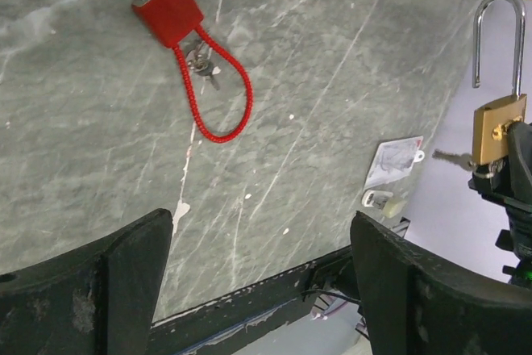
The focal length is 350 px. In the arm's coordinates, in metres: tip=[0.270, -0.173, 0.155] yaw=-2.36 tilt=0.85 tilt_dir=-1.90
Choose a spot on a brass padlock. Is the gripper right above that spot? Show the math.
Brass padlock: pixel (502, 112)
Going straight down, the gripper lands at: (114, 121)
Error right in the image ≈ 0.237 m
Error up in the image ≈ -0.007 m (measured parallel to the ground, though from here the point appears above the landing spot)
Image right, in the arm's axes = (cos(yaw), sin(yaw)) = (cos(-2.36), sin(-2.36)) = (-0.710, -0.704)
Image up, in the arm's axes = (-sin(yaw), cos(yaw)) = (0.704, -0.710)
Move = error right * image right + error up * image up = 0.237 * (-0.710, -0.704) + (-0.007) * (0.704, -0.710) = (-0.173, -0.162) m
New position = tip + move = (0.270, -0.173) + (-0.173, -0.162) = (0.097, -0.335) m
Distance to move = sqrt((-0.173)^2 + (-0.162)^2) = 0.237 m
Lined up (within 0.02 m)? 0.237 >= 0.02, so no
